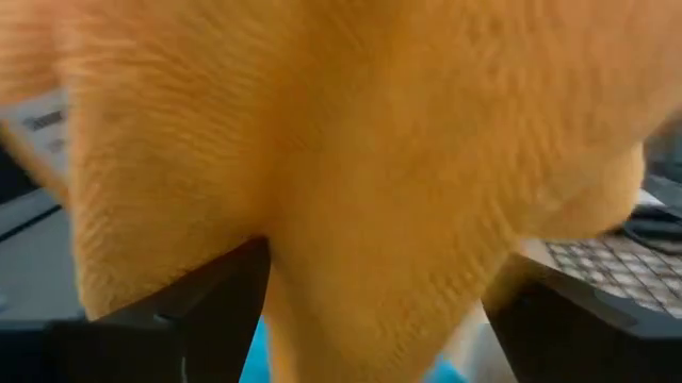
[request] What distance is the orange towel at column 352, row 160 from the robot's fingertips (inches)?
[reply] about 1.5 in
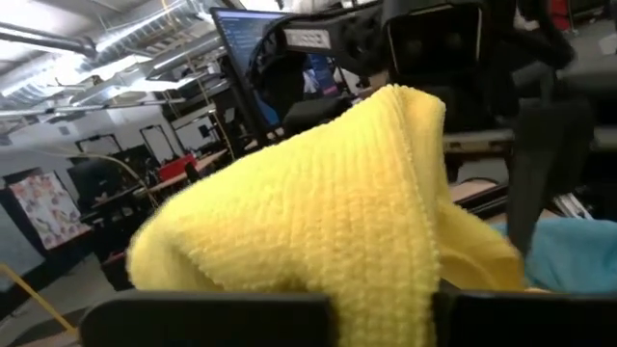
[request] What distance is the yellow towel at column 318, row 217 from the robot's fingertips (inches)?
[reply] about 2.0 in
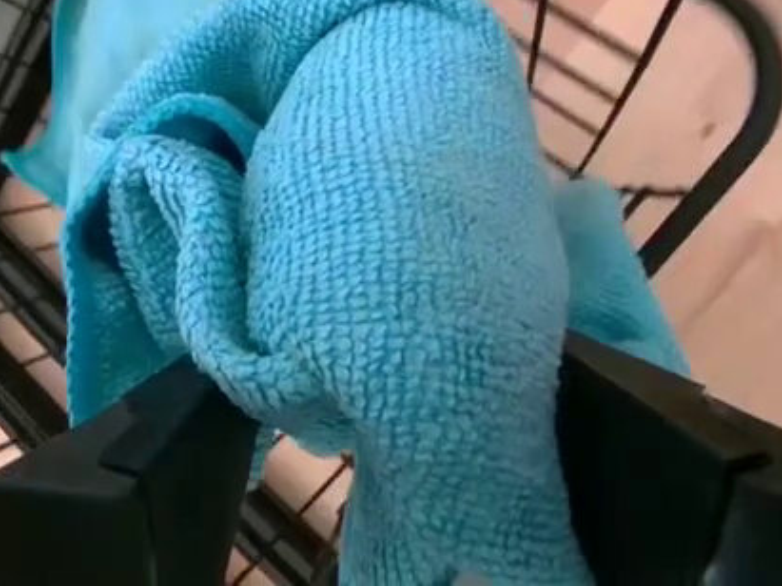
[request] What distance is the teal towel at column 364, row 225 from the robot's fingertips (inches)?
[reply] about 1.6 in
